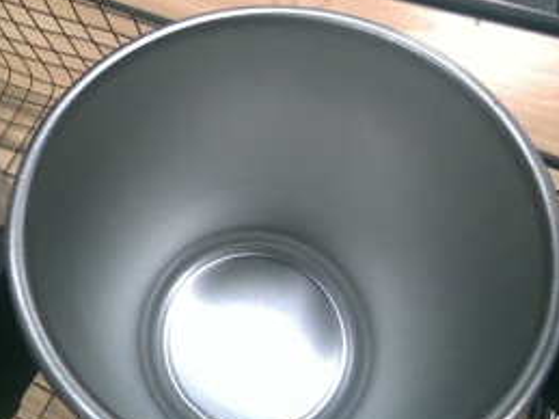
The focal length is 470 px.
Prompt: Compute the depth difference, the surface at (89, 16) minus the surface at (415, 240). No need to be exact. Don't use digits.
Response: One hundred fifty-three millimetres

Prompt: For the surface at (333, 240) and the surface at (385, 18), whose distance to the camera is larger?
Response: The surface at (385, 18)

Prompt: how far apart the steel cup at (279, 165) and the surface at (415, 240)
No need to be exact. Don't use digits.
Response: Thirty-one millimetres

Prompt: What is the depth value of the steel cup at (279, 165)? No need to be exact. Don't use digits.
Response: One hundred two millimetres

